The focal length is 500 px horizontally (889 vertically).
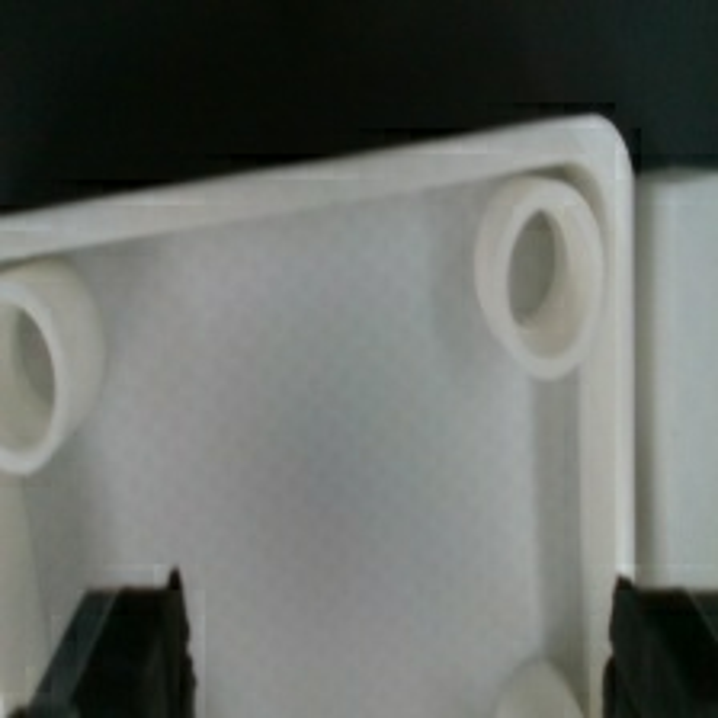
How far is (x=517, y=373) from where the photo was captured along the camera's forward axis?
0.185m

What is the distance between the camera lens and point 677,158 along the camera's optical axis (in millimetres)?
178

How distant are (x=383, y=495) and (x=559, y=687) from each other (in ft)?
0.276

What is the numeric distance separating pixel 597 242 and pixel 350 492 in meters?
0.096

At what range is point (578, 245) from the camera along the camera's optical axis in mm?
159

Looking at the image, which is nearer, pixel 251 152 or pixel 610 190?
pixel 610 190

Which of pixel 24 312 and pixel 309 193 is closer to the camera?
pixel 309 193

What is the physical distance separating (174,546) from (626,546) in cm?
16.3

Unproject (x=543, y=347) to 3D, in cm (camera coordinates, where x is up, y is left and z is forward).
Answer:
(0.1, -5.8, 16.4)

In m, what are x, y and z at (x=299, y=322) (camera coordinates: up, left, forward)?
(0.006, 0.023, 0.179)

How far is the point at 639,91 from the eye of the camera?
174 mm

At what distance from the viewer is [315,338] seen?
0.592ft

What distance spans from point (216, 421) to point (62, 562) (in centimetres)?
6.4

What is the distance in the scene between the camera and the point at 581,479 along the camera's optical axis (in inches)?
7.53

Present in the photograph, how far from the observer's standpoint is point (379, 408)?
0.185 m

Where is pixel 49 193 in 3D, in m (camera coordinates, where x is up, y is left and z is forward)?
(0.030, 0.106, 0.171)

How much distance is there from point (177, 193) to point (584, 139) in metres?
0.120

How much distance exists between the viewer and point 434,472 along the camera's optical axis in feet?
0.619

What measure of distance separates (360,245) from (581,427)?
0.091 meters

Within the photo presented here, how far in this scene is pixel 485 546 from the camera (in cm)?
19.3
